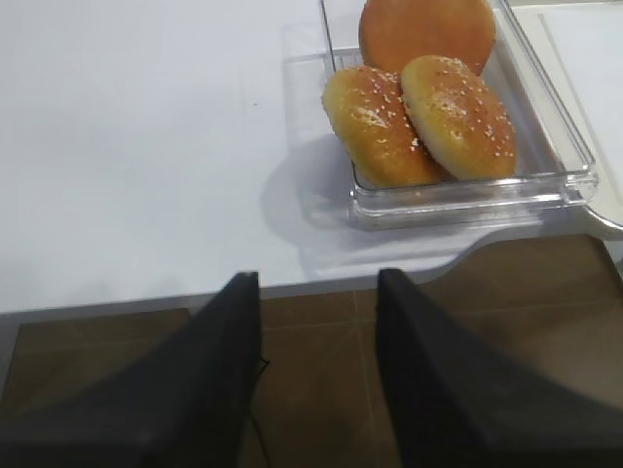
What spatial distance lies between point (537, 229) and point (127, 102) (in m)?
0.305

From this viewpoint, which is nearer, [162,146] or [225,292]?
[225,292]

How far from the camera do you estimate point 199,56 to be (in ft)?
1.298

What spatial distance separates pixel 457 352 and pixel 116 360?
1.177 metres

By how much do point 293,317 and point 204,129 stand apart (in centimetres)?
84.0

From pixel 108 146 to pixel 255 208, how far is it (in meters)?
0.121

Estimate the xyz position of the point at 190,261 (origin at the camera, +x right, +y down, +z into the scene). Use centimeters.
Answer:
(-7.5, 3.1, 29.2)

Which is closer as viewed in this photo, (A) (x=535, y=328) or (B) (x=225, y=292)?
(B) (x=225, y=292)

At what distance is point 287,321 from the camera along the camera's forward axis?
1125mm

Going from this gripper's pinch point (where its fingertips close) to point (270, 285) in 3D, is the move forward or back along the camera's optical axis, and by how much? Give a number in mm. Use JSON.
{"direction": "forward", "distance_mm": 161}

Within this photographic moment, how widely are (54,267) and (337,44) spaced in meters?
0.270

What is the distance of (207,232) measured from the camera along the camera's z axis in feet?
0.994

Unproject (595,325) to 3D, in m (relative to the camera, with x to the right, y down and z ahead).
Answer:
(0.644, 0.259, 1.098)

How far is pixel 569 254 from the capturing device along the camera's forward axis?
120.1 centimetres

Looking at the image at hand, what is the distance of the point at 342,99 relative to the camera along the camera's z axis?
0.264 m

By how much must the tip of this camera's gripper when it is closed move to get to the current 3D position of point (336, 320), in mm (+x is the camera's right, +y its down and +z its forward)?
(55, 229, 1006)

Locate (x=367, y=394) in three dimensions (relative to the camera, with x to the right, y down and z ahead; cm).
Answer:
(11.8, 39.5, 103.8)

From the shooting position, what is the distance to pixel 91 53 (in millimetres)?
400

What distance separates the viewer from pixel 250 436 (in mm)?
996

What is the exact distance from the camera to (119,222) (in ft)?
1.011

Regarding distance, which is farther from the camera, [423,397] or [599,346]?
[599,346]

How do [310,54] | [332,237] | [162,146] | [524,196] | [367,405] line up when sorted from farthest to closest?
[367,405]
[310,54]
[162,146]
[332,237]
[524,196]

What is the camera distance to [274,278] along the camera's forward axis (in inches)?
11.19

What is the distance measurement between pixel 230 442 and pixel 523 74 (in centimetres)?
33.1

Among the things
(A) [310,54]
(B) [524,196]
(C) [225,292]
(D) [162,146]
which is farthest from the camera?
(A) [310,54]

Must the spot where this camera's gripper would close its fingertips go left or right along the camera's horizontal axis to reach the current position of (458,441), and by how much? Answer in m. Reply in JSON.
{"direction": "right", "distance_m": 0.017}

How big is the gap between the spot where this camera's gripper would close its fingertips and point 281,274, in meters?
0.166
